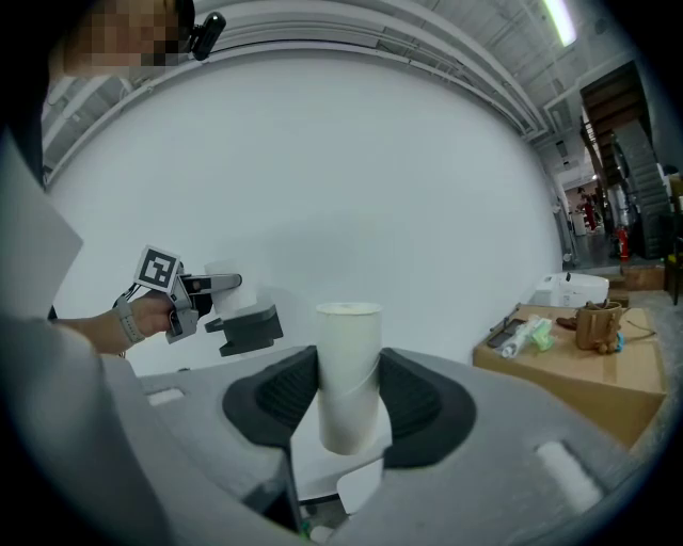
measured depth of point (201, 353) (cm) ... 36.7
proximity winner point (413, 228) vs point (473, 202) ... point (413, 228)
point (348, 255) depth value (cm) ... 50.4
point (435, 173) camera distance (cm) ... 64.2
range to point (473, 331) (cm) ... 62.4
